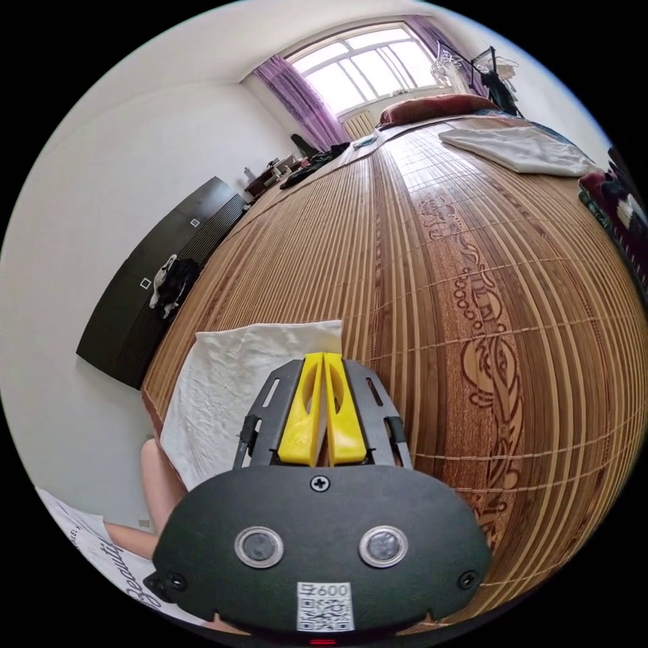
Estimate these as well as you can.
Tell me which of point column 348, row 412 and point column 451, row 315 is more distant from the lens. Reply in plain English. The more distant is point column 451, row 315.
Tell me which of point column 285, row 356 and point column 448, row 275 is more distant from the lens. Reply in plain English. The more distant is point column 285, row 356.
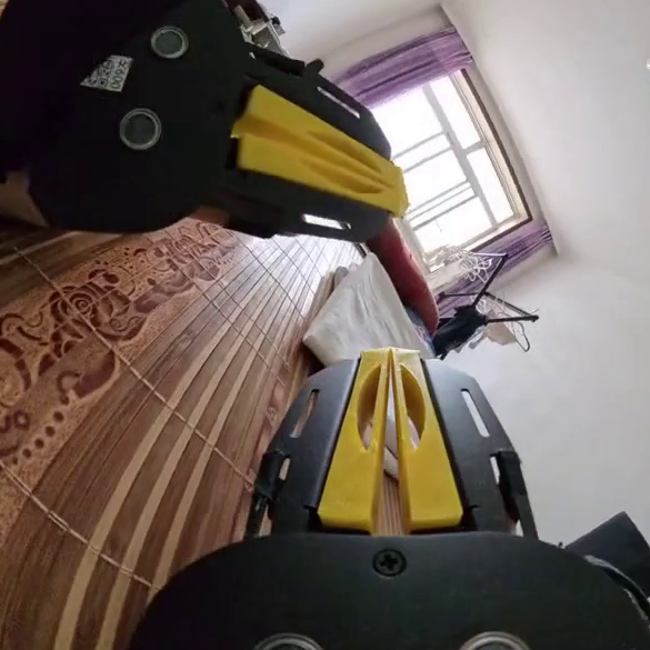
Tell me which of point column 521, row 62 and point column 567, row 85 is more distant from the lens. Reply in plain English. The more distant is point column 521, row 62.
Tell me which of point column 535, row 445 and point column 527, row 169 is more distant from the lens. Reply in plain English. The more distant is point column 527, row 169.
